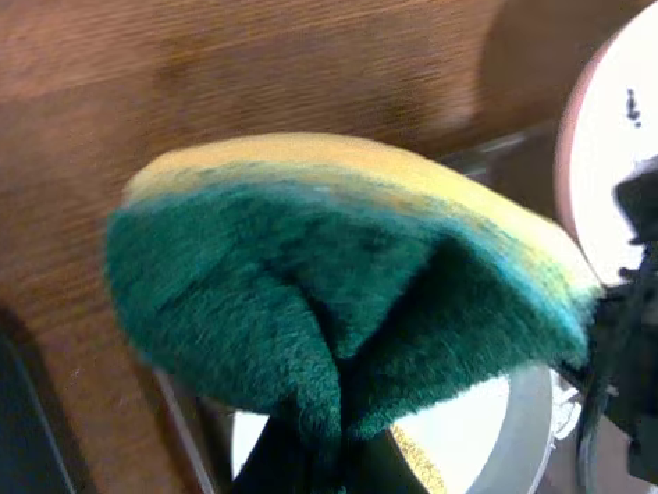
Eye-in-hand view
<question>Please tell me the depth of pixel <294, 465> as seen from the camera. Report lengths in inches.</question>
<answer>2.5 inches</answer>
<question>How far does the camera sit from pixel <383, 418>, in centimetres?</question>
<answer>7.3 centimetres</answer>
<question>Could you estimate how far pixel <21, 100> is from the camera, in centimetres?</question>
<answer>19.6 centimetres</answer>
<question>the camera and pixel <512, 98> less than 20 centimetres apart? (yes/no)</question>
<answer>No</answer>
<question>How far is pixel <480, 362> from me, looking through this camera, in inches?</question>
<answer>2.8 inches</answer>
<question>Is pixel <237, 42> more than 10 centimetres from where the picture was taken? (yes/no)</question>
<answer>Yes</answer>
